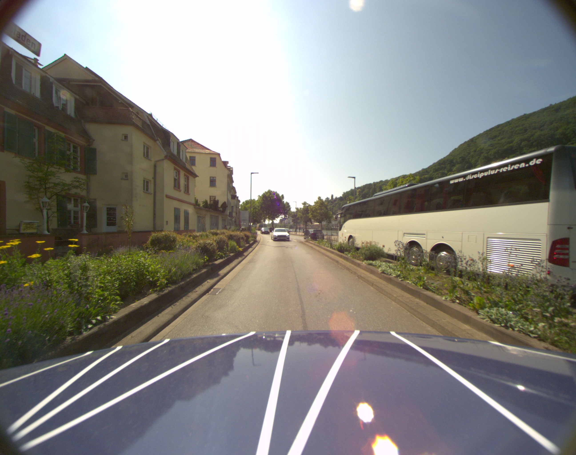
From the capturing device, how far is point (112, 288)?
3.06m

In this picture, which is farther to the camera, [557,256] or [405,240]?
[405,240]

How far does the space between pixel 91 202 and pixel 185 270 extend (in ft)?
43.3

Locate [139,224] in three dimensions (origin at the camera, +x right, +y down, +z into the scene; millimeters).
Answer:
(-10340, -332, 13971)

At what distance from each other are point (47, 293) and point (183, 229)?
18.5 meters

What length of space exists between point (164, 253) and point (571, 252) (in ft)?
34.8

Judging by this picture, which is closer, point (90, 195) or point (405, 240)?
point (405, 240)

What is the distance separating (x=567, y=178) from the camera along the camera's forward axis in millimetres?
4009

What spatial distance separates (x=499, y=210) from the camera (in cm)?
564

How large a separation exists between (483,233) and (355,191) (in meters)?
16.9

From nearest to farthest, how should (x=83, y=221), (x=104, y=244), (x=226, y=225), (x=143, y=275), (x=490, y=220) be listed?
(x=143, y=275)
(x=490, y=220)
(x=83, y=221)
(x=104, y=244)
(x=226, y=225)

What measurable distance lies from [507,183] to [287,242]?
16658mm

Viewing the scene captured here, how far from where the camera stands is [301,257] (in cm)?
1086

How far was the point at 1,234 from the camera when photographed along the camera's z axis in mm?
8766

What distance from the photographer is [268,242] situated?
2114 cm

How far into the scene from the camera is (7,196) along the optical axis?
29.3 feet

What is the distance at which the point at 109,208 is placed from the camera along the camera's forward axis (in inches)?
518

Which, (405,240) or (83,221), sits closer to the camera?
(405,240)

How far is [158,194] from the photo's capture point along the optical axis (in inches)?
616

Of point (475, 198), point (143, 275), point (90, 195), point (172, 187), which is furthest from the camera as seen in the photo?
point (172, 187)

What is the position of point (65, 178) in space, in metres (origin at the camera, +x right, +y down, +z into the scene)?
(-12.74, -2.89, 11.54)

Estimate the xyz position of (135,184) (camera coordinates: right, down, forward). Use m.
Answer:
(-10.26, -3.01, 13.55)

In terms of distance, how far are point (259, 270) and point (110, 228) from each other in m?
11.9
